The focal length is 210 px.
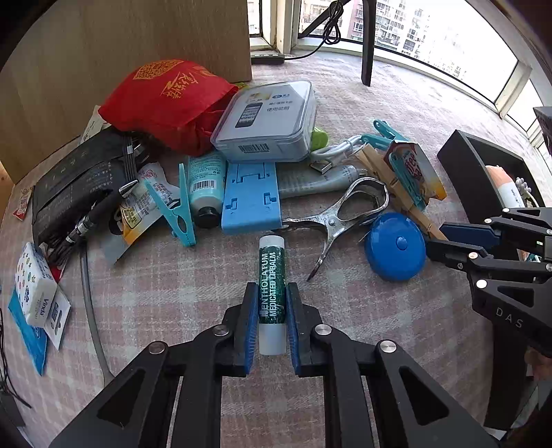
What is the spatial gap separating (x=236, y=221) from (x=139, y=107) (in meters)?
0.12

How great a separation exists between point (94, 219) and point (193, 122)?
106mm

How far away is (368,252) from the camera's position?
0.13 m

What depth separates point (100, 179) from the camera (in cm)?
12.0

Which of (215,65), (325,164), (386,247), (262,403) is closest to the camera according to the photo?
(262,403)

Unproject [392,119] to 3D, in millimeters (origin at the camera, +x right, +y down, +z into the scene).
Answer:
(145, -139, 200)

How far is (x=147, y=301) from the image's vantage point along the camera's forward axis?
12.2 cm

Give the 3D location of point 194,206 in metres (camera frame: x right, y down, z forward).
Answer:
(-0.050, -0.017, 0.128)

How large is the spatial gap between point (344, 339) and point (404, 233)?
96 mm

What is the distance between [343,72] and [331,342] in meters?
0.35

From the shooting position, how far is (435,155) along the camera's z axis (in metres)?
0.18

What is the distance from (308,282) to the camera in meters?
0.13

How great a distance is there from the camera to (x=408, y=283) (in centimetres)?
12.9

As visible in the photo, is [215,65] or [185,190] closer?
[185,190]

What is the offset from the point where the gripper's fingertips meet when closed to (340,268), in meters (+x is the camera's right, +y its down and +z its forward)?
(0.045, -0.012, 0.003)

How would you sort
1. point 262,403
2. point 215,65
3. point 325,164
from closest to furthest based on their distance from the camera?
point 262,403
point 325,164
point 215,65

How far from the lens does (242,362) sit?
0.205 ft

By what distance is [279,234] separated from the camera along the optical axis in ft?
0.47

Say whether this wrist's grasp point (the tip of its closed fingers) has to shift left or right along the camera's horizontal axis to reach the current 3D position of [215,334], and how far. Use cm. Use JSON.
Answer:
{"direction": "left", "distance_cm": 2.2}

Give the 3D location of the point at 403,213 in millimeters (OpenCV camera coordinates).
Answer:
(102, -16, 141)

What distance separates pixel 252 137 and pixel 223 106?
0.06m

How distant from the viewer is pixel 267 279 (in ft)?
0.38

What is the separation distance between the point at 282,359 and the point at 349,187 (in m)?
0.12

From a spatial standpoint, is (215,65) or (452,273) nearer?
(452,273)

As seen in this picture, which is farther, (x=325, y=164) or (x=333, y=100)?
(x=333, y=100)

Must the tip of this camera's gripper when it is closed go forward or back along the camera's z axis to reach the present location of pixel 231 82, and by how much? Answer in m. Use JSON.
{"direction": "forward", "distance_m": 0.087}

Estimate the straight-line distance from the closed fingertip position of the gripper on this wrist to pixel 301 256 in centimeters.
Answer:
2.8
